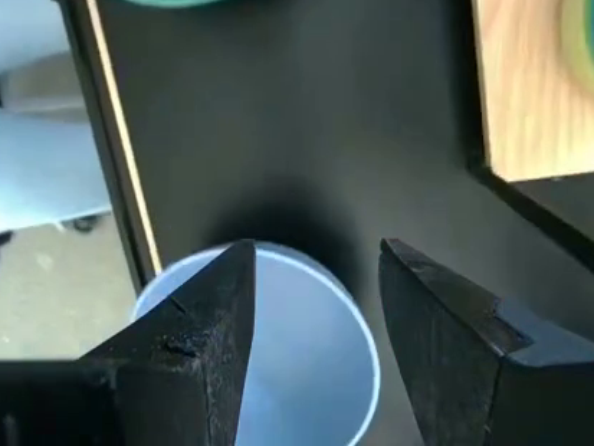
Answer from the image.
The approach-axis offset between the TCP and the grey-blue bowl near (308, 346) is 16.7 cm.
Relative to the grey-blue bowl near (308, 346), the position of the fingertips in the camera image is higher.
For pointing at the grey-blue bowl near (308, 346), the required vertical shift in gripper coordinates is down.
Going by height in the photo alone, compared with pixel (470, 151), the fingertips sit lower.
